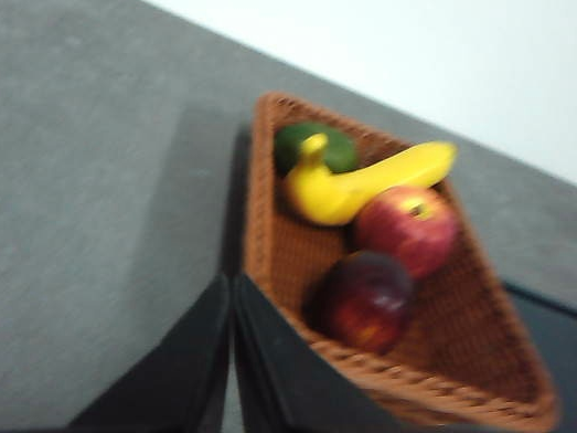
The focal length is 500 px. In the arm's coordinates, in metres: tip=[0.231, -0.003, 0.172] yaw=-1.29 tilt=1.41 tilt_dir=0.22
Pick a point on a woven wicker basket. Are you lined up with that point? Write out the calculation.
Woven wicker basket: pixel (428, 381)
Spot straight below the gripper: below the picture
Gap right in the picture ~ 0.142 m
Gap up in the picture ~ 0.076 m
Picture right, in the arm's axes = (cos(yaw), sin(yaw)) = (cos(-1.29), sin(-1.29)) = (0.277, -0.961)
Picture up, in the arm's axes = (-sin(yaw), cos(yaw)) = (0.961, 0.277)
Move = gap right * picture right + gap up * picture up = 0.142 * (0.277, -0.961) + 0.076 * (0.961, 0.277) = (0.112, -0.115) m
Goal = tip + move = (0.231, -0.003) + (0.112, -0.115) = (0.343, -0.118) m
Length of the move = sqrt(0.112**2 + (-0.115)**2) = 0.161 m
Lined up (within 0.02 m)? 0.161 >= 0.02, so no
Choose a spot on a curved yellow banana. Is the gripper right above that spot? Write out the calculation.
Curved yellow banana: pixel (361, 187)
Spot straight below the gripper: below the picture
Gap right in the picture ~ 0.145 m
Gap up in the picture ~ 0.253 m
Picture right, in the arm's axes = (cos(yaw), sin(yaw)) = (cos(-1.29), sin(-1.29)) = (0.277, -0.961)
Picture up, in the arm's axes = (-sin(yaw), cos(yaw)) = (0.961, 0.277)
Move = gap right * picture right + gap up * picture up = 0.145 * (0.277, -0.961) + 0.253 * (0.961, 0.277) = (0.283, -0.069) m
Goal = tip + move = (0.231, -0.003) + (0.283, -0.069) = (0.514, -0.072) m
Length of the move = sqrt(0.283**2 + (-0.069)**2) = 0.291 m
Lined up (within 0.02 m)? 0.291 >= 0.02, so no
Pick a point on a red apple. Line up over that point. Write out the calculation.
Red apple: pixel (405, 230)
Spot straight below the gripper: below the picture
Gap right in the picture ~ 0.161 m
Gap up in the picture ~ 0.193 m
Picture right, in the arm's axes = (cos(yaw), sin(yaw)) = (cos(-1.29), sin(-1.29)) = (0.277, -0.961)
Picture up, in the arm's axes = (-sin(yaw), cos(yaw)) = (0.961, 0.277)
Move = gap right * picture right + gap up * picture up = 0.161 * (0.277, -0.961) + 0.193 * (0.961, 0.277) = (0.230, -0.101) m
Goal = tip + move = (0.231, -0.003) + (0.230, -0.101) = (0.461, -0.104) m
Length of the move = sqrt(0.230**2 + (-0.101)**2) = 0.251 m
Lined up before the move (within 0.02 m)? 0.251 >= 0.02, so no
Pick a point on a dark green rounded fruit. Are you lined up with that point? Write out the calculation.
Dark green rounded fruit: pixel (339, 150)
Spot straight below the gripper: below the picture
Gap right in the picture ~ 0.131 m
Gap up in the picture ~ 0.294 m
Picture right, in the arm's axes = (cos(yaw), sin(yaw)) = (cos(-1.29), sin(-1.29)) = (0.277, -0.961)
Picture up, in the arm's axes = (-sin(yaw), cos(yaw)) = (0.961, 0.277)
Move = gap right * picture right + gap up * picture up = 0.131 * (0.277, -0.961) + 0.294 * (0.961, 0.277) = (0.319, -0.044) m
Goal = tip + move = (0.231, -0.003) + (0.319, -0.044) = (0.550, -0.047) m
Length of the move = sqrt(0.319**2 + (-0.044)**2) = 0.322 m
Lined up (within 0.02 m)? 0.322 >= 0.02, so no
